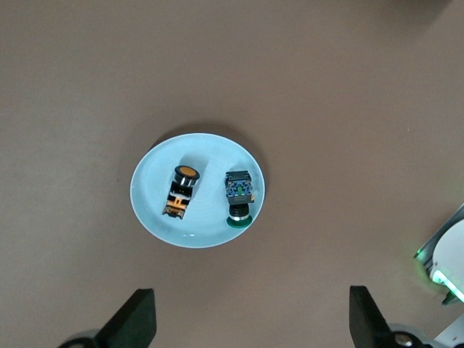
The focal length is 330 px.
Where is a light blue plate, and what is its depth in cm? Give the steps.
Pixel: (214, 155)
Endpoints: (130, 190), (264, 190)
Apparent span = 264 - 130 = 134 px
Real span ≈ 18.4 cm
Distance = focal length · real span / apparent span = 330 · 18.4 / 134 = 45.3 cm
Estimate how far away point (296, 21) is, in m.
0.407
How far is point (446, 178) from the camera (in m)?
0.568
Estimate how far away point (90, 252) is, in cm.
49.2
